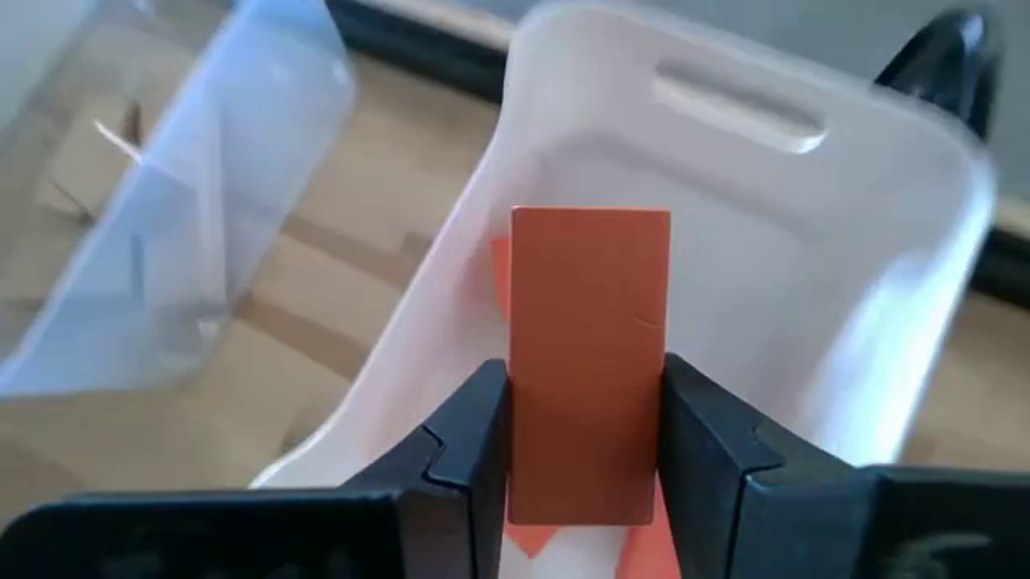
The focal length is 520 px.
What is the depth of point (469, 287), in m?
0.211
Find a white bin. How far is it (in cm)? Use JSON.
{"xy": [902, 242], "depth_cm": 15.5}
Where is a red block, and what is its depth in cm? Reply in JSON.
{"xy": [588, 362], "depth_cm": 9.0}
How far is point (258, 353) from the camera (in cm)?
23.1
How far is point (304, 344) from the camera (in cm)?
22.9
